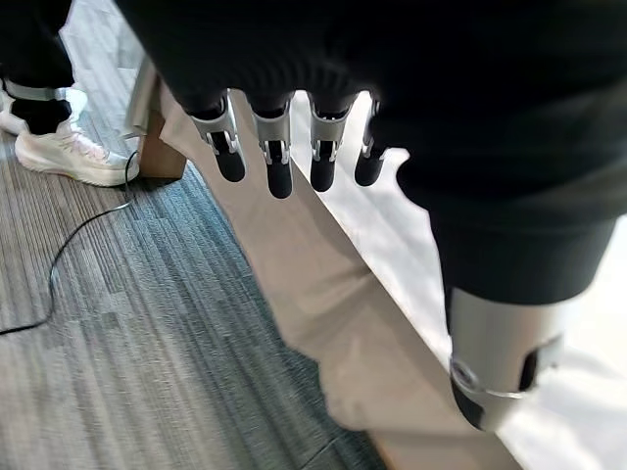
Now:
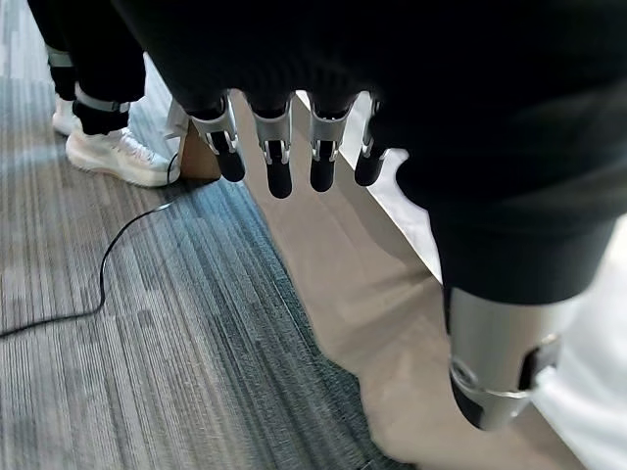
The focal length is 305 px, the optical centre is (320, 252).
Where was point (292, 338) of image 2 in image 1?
[260, 332]
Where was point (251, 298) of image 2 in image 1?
[218, 296]
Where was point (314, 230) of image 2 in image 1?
[275, 231]
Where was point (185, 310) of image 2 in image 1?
[152, 311]
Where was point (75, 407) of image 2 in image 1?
[44, 411]
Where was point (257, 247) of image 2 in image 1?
[222, 246]
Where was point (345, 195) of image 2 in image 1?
[302, 200]
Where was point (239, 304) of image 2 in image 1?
[206, 302]
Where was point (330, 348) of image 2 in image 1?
[292, 337]
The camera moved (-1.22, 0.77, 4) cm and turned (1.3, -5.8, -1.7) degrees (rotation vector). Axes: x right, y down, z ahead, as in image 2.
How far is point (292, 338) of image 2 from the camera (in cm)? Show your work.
Same point in image 1: (260, 332)
Lens distortion: small
With the camera's turn undone = (260, 332) rotated by (-1.3, 5.8, 1.7) degrees = (289, 337)
Shift in x = 289 − 292 = -3 px, too small to triangulate
Estimated depth ≈ 67.9 cm
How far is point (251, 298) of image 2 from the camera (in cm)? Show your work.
Same point in image 1: (218, 296)
Lens distortion: small
With the camera's turn undone = (218, 296) rotated by (-1.3, 5.8, 1.7) degrees = (250, 299)
Shift in x = 250 − 251 = -1 px, too small to triangulate
Estimated depth ≈ 70.8 cm
